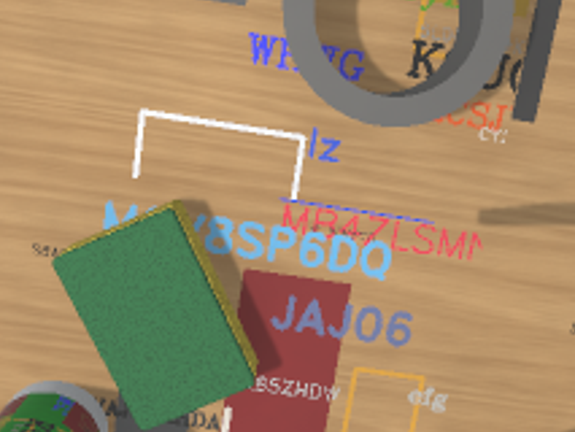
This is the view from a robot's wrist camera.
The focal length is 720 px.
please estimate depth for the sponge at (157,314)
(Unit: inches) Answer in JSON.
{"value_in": 14.5}
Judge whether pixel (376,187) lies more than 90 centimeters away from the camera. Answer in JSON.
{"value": false}
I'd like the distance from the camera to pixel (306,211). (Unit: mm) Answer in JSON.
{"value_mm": 388}
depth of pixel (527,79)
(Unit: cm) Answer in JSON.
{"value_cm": 37.2}
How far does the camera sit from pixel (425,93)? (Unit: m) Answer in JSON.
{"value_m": 0.327}
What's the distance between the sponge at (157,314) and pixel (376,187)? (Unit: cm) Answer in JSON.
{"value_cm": 13.3}
